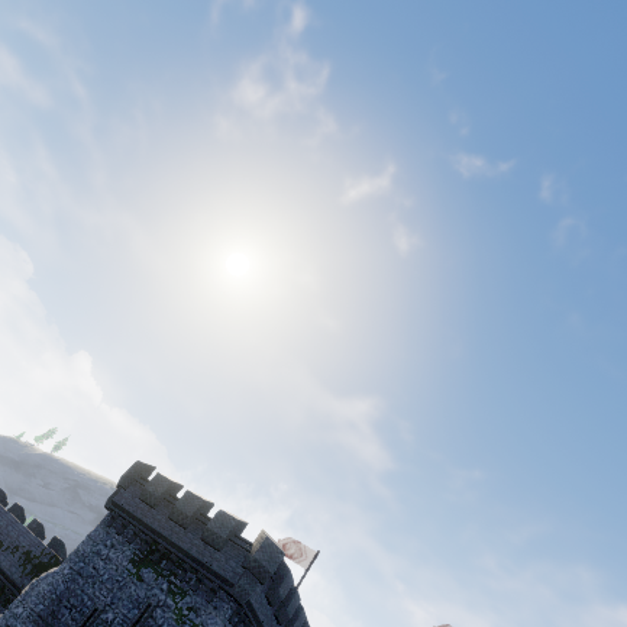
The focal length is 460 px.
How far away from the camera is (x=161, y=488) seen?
84.2ft

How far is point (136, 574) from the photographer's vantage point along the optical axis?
22.7 meters

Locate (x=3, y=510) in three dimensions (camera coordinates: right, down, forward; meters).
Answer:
(-22.24, 14.14, 29.52)

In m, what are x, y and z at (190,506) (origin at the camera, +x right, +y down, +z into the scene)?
(-7.09, 10.93, 24.57)

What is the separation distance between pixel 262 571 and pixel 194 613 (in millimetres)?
3810

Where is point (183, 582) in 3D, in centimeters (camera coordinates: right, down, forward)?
(-684, 1394, 2214)

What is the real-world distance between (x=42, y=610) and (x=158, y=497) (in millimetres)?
7807

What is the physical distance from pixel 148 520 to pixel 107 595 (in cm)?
414

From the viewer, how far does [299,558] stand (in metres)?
31.5

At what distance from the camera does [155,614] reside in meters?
21.0

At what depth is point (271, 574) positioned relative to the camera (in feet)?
72.4

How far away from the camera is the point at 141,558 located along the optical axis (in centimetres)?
2335

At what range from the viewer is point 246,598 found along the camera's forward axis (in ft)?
69.9

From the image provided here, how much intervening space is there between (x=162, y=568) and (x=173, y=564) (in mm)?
605

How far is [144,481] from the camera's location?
88.0 feet

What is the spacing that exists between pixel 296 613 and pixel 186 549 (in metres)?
8.79

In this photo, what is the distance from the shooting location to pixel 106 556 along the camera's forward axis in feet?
77.3
